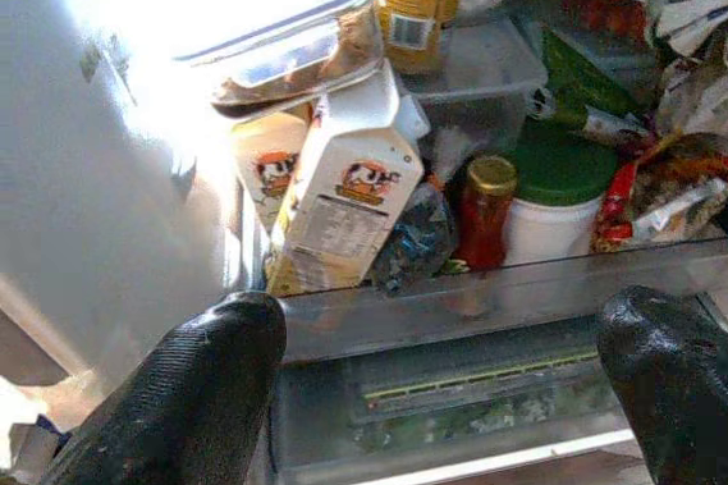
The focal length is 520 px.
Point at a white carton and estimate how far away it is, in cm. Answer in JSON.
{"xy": [360, 168], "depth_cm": 33.0}
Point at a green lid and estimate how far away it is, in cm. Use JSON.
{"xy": [564, 170], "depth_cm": 40.7}
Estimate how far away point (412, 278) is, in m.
0.41
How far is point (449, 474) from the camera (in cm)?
44.8
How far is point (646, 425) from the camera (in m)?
0.08
